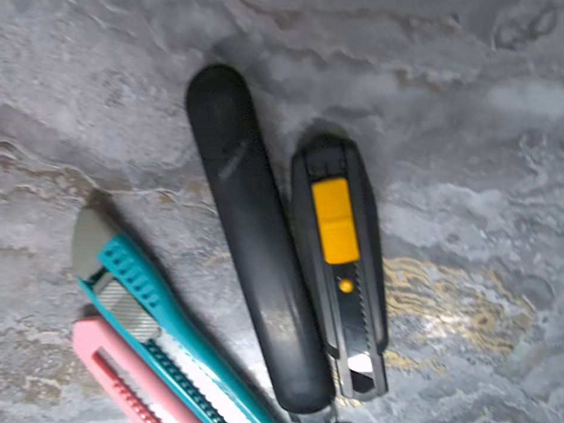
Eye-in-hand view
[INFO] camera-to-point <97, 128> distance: 7.1 inches
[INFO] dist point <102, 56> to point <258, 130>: 3.2 inches
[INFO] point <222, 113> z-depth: 6.3 inches
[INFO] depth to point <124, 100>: 7.0 inches
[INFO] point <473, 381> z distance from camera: 7.4 inches
